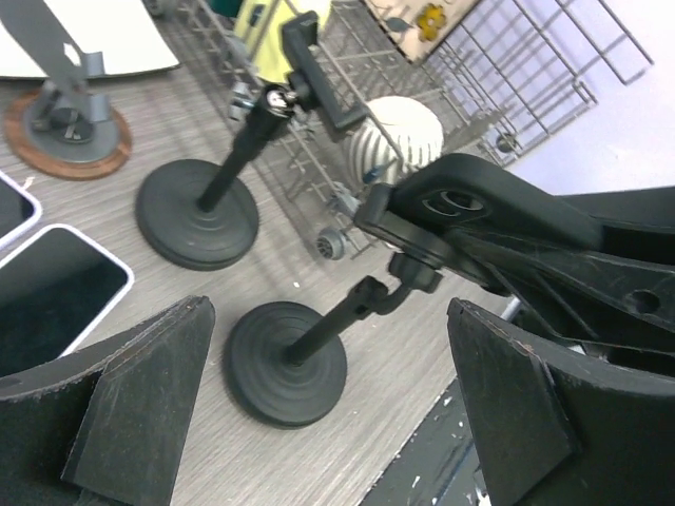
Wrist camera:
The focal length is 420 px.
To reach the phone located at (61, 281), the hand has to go left.
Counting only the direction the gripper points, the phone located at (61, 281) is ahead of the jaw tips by 3.8 inches.
